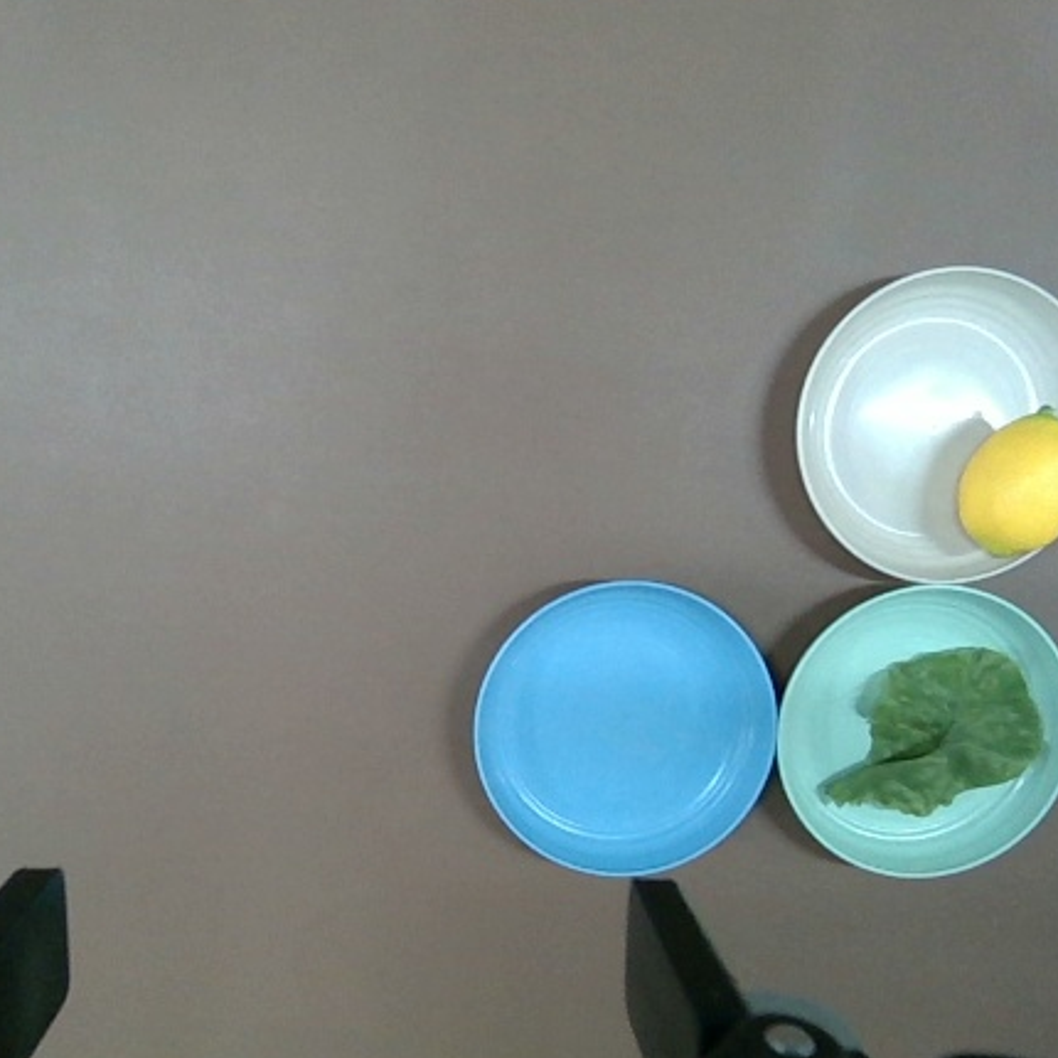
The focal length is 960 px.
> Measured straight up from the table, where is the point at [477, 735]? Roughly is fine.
approximately 2 centimetres
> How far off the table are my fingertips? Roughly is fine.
approximately 47 centimetres
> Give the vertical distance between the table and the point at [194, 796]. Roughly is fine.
approximately 0 centimetres
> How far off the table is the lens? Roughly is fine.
approximately 62 centimetres
